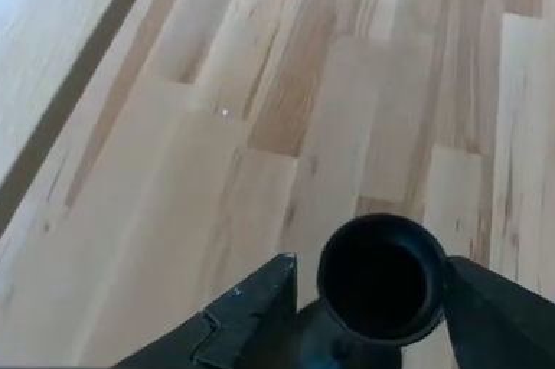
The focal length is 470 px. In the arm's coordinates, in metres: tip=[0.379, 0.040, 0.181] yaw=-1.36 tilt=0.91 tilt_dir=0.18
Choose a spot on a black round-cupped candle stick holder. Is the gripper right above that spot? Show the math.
Black round-cupped candle stick holder: at (375, 312)
Spot straight below the gripper: (367, 300)
Offset right in the image ≈ 0.003 m
Offset up in the image ≈ -0.003 m
Image right, in the arm's axes = (cos(yaw), sin(yaw)) = (cos(-1.36), sin(-1.36)) = (0.209, -0.978)
Image up, in the arm's axes = (-sin(yaw), cos(yaw)) = (0.978, 0.209)
Move = offset right × image right + offset up × image up = 0.003 × (0.209, -0.978) + (-0.003) × (0.978, 0.209) = (-0.002, -0.004) m
Goal = tip + move = (0.379, 0.040) + (-0.002, -0.004) = (0.377, 0.036) m
Distance to move = √((-0.002)² + (-0.004)²) = 0.004 m
Lined up (within 0.02 m)? 0.004 < 0.02, so yes
